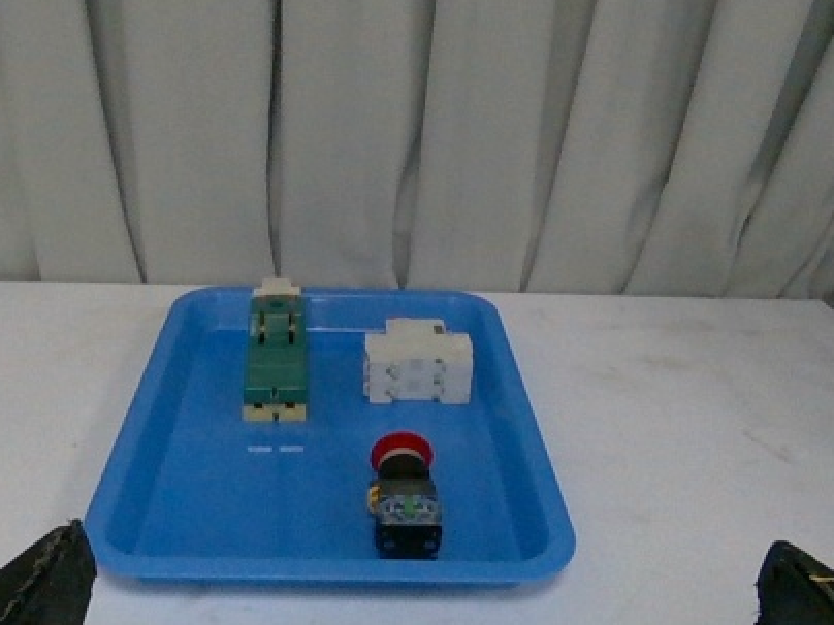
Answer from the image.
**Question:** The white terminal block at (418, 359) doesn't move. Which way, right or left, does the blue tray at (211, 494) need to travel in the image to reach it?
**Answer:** right

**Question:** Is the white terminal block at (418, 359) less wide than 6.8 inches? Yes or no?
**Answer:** yes

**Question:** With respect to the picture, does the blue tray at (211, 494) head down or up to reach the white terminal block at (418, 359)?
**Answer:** up

